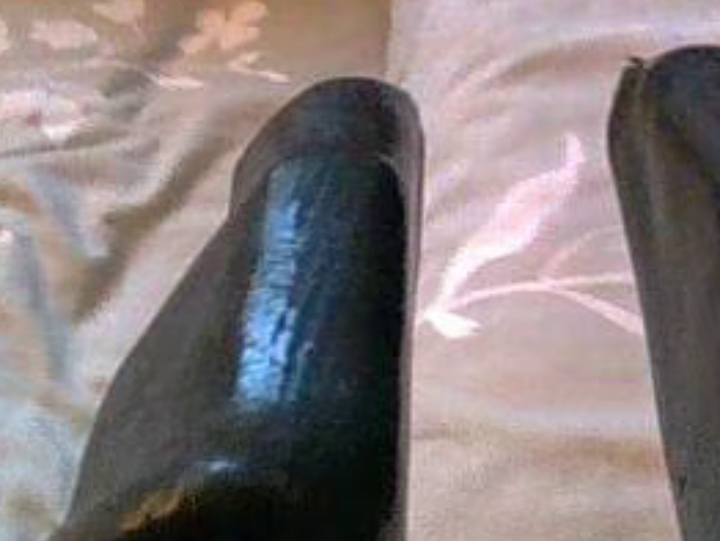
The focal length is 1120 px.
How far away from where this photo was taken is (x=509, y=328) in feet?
0.98

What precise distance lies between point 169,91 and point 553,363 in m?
0.31

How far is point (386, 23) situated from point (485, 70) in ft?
0.56

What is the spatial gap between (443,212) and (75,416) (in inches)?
6.76

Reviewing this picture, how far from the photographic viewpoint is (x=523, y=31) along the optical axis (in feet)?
1.28

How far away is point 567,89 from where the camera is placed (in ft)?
1.20

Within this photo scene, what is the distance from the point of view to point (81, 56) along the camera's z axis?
55.5 cm

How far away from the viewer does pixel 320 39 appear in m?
0.54

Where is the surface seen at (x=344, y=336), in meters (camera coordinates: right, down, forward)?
(-0.001, 0.004, 0.063)

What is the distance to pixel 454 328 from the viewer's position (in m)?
0.30

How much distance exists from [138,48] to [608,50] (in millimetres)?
269

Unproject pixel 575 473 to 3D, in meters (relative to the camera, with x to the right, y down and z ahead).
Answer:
(0.052, 0.048, 0.264)

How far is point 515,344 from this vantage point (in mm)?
293

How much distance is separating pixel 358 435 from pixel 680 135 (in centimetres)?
3.6

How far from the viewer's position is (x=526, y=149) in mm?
348

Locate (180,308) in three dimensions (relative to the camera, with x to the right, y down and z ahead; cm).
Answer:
(-1.1, 0.2, 7.0)

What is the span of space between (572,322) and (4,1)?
0.40m

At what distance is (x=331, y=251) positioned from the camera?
0.221 feet
